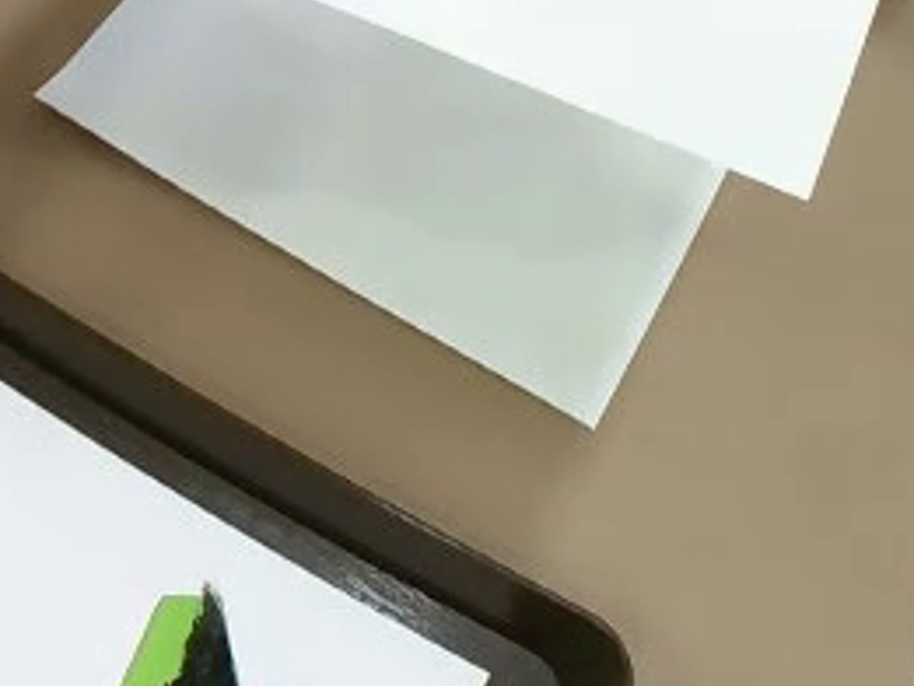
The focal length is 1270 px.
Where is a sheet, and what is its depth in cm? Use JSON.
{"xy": [488, 211], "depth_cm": 58.8}
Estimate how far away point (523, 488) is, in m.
0.529
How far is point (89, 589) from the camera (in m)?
0.461
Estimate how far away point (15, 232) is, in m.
0.528
